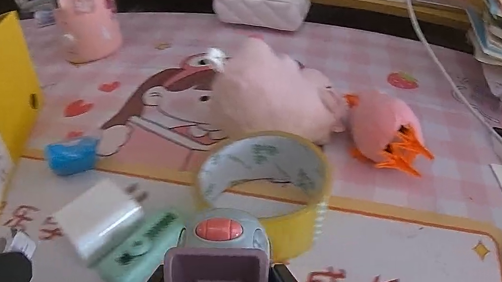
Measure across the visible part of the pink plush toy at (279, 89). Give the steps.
True span ≈ 10.0 cm
Edge pixels: (212, 85), (338, 94)
Span in the image = √((338 − 212)² + (94 − 85)²) = 126 px
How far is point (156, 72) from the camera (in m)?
0.427
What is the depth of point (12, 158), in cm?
31.9
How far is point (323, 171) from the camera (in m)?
0.237
